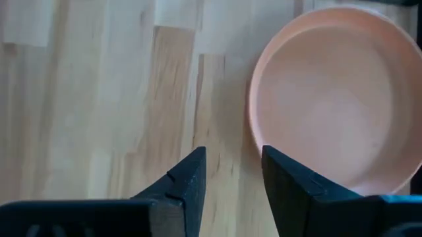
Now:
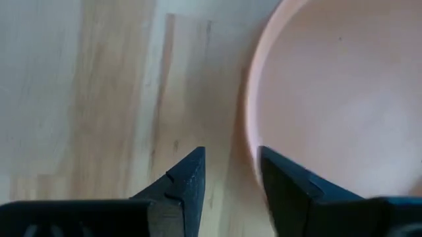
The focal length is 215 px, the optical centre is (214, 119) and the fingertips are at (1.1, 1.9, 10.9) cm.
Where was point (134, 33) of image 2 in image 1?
[180, 66]
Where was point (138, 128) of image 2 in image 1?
[184, 123]
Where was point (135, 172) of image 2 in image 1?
[182, 150]
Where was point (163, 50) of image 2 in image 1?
[197, 78]
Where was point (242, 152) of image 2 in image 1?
[249, 139]
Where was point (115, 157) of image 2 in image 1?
[170, 140]
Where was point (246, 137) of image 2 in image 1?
[252, 130]
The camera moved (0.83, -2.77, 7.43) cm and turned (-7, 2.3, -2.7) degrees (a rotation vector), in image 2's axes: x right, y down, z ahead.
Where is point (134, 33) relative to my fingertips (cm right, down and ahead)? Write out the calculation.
Match in image 1: (180, 66)
Lens distortion: small
Without the rotation = (180, 66) rotated by (7, -2.3, 2.7) degrees = (173, 35)
Disparity in x = 173 - 134 = 39 px
Pixels from centre = 173 - 214 = -41 px
Depth = (focal length * move right - pixels from centre * move ahead) / disparity = (215 * 0.83 - (-41) * 7.43) / 39 = (178.45 - (-304.63)) / 39 = 483.08 / 39 = 12.4 cm
Right of the camera = (x - centre x) * depth / focal length = (134 - 214) * 12.4 / 215 = -4.6 cm
Down from the camera = (y - centre y) * depth / focal length = (33 - 119) * 12.4 / 215 = -5.0 cm
Offset = (right, down, depth) - fingertips = (-4.6, -5.0, 12.4) - (1.1, 1.9, 10.9) = (-5.7, -6.9, 1.5) cm
Would closing now pinch that exact spot? no
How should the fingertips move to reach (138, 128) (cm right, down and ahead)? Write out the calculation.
Match in image 1: (184, 123)
Lens distortion: small
Without the rotation = (184, 123) rotated by (7, -2.3, 2.7) degrees = (175, 95)
Disparity in x = 175 - 138 = 37 px
Pixels from centre = 175 - 214 = -39 px
Depth = (focal length * move right - pixels from centre * move ahead) / disparity = (215 * 0.83 - (-39) * 7.43) / 37 = (178.45 - (-289.77)) / 37 = 468.22 / 37 = 12.7 cm
Right of the camera = (x - centre x) * depth / focal length = (138 - 214) * 12.7 / 215 = -4.5 cm
Down from the camera = (y - centre y) * depth / focal length = (128 - 119) * 12.7 / 215 = 0.5 cm
Offset = (right, down, depth) - fingertips = (-4.5, 0.5, 12.7) - (1.1, 1.9, 10.9) = (-5.6, -1.4, 1.8) cm
Would closing now pinch that exact spot? no
